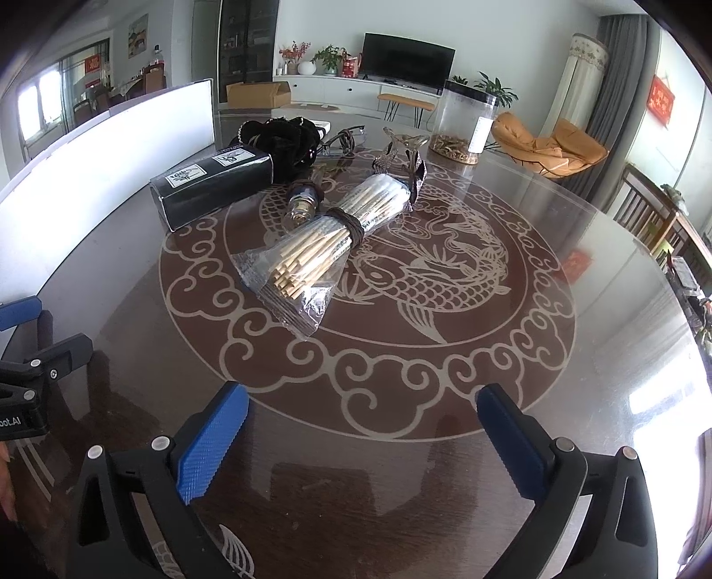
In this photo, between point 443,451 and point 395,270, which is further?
point 395,270

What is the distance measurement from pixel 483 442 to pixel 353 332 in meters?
0.087

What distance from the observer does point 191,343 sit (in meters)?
0.122

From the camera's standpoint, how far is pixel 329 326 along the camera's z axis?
5.56 inches

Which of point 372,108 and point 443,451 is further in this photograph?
point 372,108

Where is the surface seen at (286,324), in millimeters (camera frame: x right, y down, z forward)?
(-38, 10, 138)

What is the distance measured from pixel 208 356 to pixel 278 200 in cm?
14.4

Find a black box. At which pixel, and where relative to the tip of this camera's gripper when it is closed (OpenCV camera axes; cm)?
(209, 187), offset (-11.7, -12.7, 4.5)

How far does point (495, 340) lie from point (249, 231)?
179 mm

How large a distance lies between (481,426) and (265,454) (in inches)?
3.95

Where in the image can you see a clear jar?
[463, 120]

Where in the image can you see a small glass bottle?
(303, 203)

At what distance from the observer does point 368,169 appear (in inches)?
10.55

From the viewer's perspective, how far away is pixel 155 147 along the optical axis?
0.668 feet

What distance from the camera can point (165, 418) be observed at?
9.6 centimetres

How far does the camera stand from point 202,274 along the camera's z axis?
15.1 centimetres

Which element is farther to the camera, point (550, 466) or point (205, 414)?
point (205, 414)

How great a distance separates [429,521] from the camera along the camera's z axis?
86mm

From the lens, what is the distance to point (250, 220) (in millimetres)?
189

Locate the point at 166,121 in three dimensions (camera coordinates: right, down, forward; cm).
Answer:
(-22.1, -20.9, 19.8)

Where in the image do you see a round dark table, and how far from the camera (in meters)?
[579, 312], 0.179 meters
